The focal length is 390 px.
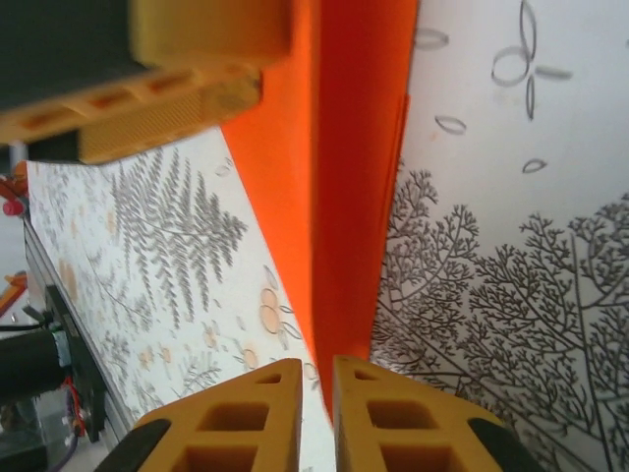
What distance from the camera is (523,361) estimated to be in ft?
0.253

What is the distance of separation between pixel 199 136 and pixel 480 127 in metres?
0.120

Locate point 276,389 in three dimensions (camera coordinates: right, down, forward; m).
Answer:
(-0.007, 0.030, 0.074)

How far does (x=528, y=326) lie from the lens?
0.076 m

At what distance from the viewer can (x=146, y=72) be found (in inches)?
2.50

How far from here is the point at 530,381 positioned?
0.252 ft

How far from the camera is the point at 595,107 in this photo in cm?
6.5

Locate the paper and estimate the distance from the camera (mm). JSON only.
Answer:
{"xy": [344, 147], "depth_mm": 95}

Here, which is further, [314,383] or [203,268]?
[203,268]

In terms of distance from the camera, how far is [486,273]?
0.266 ft

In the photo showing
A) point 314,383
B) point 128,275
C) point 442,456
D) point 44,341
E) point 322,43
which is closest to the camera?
point 442,456

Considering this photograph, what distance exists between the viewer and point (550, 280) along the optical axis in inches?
2.84

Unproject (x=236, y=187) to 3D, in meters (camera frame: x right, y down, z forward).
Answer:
(-0.030, -0.018, 0.147)

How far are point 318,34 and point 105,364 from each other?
0.331 m

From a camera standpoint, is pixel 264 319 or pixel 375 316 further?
pixel 264 319

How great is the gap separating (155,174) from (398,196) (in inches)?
5.95

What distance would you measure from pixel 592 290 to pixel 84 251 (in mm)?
366

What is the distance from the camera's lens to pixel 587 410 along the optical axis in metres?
0.070
